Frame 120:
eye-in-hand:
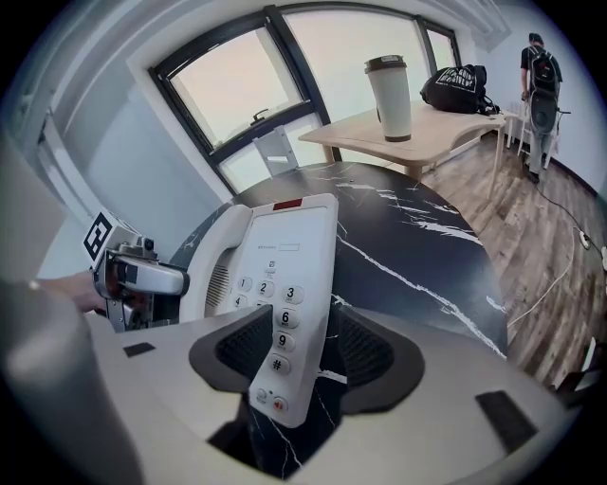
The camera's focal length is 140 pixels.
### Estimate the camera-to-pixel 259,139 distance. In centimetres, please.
around 60.0 cm

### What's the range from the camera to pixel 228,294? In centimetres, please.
around 14.0 cm

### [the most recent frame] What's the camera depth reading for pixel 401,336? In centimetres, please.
around 4.8 cm

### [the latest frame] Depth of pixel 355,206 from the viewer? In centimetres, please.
around 21.8 cm

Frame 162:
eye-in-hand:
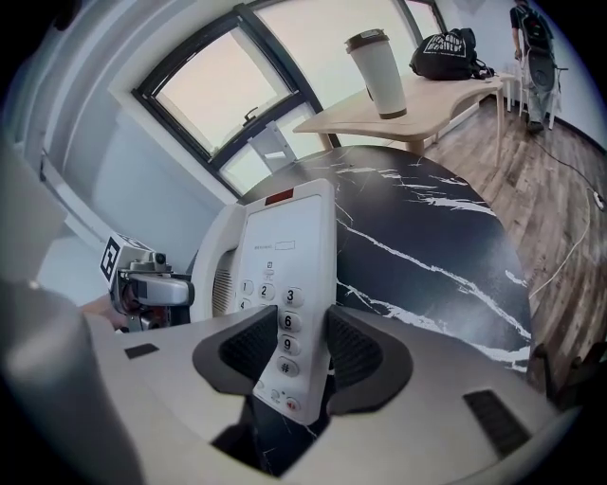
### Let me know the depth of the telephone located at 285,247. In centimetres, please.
around 11.3 cm

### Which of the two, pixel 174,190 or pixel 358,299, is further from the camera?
pixel 174,190

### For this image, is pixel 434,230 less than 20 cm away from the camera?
yes

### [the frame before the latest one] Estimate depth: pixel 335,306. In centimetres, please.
around 13.5 cm

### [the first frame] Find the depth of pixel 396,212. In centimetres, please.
around 17.7 cm

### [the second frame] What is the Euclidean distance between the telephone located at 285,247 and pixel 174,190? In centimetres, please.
around 100.2 cm

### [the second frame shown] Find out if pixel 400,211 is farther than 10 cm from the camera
yes

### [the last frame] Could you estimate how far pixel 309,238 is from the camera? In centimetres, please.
around 10.6 cm

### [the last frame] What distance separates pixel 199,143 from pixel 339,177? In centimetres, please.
around 118.9 cm

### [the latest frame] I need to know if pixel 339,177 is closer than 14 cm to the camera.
no

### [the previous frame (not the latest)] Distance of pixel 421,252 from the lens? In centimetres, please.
around 13.1 cm

